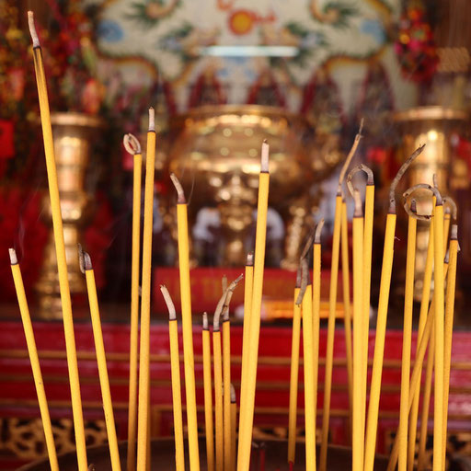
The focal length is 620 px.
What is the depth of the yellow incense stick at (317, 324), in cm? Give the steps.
Edges: (322, 219), (316, 401)
Real size ≈ 11.1 cm
Size in the image = sqrt((322 - 316)^2 + (401 - 219)^2) = 182 px
Distance = focal length * real size / size in the image = 620 * 11.1 / 182 = 37.8 cm
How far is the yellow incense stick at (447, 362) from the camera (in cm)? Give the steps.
Edges: (456, 224), (442, 459)
Real size ≈ 13.2 cm
Size in the image = sqrt((456 - 442)^2 + (459 - 224)^2) = 235 px
Distance = focal length * real size / size in the image = 620 * 13.2 / 235 = 34.8 cm
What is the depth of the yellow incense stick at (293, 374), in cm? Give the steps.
Edges: (298, 279), (290, 470)
Real size ≈ 12.3 cm
Size in the image = sqrt((298 - 290)^2 + (470 - 279)^2) = 191 px
Distance = focal length * real size / size in the image = 620 * 12.3 / 191 = 39.9 cm
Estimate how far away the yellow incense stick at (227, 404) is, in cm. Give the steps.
Edges: (226, 319), (226, 470)
Real size ≈ 9.1 cm
Size in the image = 470 - 319 = 151 px
Distance = focal length * real size / size in the image = 620 * 9.1 / 151 = 37.4 cm
